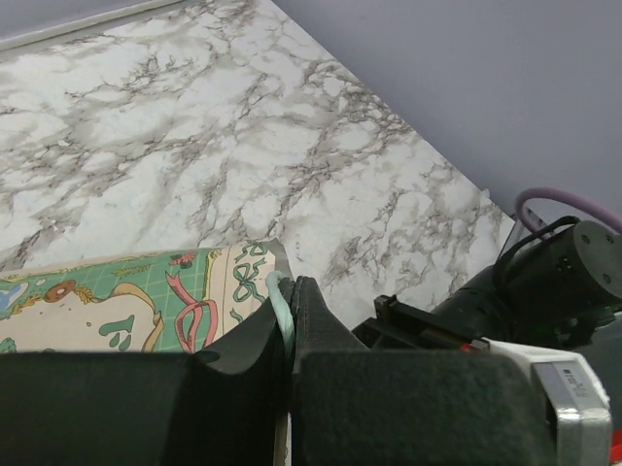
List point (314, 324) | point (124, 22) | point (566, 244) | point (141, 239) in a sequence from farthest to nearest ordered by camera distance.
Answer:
point (124, 22) > point (141, 239) > point (566, 244) > point (314, 324)

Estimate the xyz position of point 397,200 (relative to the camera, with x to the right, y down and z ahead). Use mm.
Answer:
(138, -63, 639)

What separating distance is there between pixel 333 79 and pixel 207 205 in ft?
1.263

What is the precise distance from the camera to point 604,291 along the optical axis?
0.228 meters

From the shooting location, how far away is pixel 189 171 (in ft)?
1.691

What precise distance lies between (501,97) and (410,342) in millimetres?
570

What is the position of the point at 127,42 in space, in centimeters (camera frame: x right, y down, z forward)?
(-28.6, -30.0, 57.7)

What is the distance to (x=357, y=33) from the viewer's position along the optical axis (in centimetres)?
74.5

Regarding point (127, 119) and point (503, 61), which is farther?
point (503, 61)

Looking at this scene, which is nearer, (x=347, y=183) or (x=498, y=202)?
(x=347, y=183)

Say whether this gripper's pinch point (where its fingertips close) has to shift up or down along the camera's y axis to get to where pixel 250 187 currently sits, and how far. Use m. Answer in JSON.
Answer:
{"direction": "up", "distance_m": 0.090}

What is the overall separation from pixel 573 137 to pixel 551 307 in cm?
50.8

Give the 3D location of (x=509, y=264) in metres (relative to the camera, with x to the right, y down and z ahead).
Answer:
(0.147, 0.020, 0.286)

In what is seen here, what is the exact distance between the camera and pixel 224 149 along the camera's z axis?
0.554m

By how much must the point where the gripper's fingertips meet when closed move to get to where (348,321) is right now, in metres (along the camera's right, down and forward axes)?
(0.052, 0.092, 0.354)

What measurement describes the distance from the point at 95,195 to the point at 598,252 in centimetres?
49.4

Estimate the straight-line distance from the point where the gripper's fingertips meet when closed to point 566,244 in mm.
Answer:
194

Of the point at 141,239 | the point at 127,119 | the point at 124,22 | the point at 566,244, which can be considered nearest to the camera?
the point at 566,244

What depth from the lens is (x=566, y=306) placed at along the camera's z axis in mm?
251

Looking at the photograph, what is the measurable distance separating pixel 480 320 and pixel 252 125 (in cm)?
45.2

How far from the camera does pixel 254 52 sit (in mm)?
673

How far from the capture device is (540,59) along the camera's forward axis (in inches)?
23.39

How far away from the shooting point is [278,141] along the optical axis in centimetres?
60.0

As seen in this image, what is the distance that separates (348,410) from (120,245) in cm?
46.6

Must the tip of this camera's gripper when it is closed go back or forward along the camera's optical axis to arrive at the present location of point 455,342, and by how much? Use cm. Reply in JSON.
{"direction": "forward", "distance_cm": 9.4}

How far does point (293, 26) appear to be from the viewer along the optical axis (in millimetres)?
751

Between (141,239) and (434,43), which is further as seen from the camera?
(434,43)
